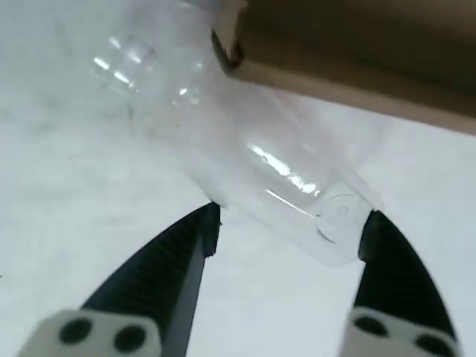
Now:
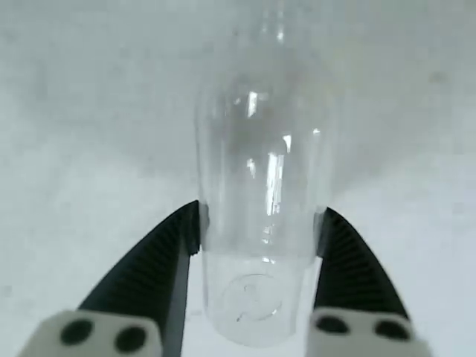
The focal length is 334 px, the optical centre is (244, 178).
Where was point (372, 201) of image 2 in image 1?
[215, 290]
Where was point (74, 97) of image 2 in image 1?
out of view
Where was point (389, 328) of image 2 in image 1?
on the gripper
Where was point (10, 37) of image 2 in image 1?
out of view
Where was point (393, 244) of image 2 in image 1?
[231, 318]
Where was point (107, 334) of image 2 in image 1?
on the gripper
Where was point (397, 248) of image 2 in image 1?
[234, 321]
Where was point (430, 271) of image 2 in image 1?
[259, 334]
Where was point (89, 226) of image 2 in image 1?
out of view
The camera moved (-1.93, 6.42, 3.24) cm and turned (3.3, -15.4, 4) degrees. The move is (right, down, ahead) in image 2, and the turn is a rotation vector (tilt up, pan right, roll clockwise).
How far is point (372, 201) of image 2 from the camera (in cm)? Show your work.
Match in image 1: (215, 290)
Lens distortion: small
Corrected for the turn = (215, 290) rotated by (-3.3, 15.4, -4) degrees = (315, 313)
Disparity in y = 313 - 201 = 112 px
Pixels from centre = 313 - 178 = 135 px
Depth = (focal length × move down - pixels from centre × move ahead) / disparity = (334 × 6.42 - 135 × 3.24) / 112 = (2144.28 - 437.4) / 112 = 1706.88 / 112 = 15.2 cm
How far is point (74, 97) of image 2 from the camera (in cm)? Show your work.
Match in image 1: out of view, so can't triangulate
Depth by eye ≈ 14.4 cm
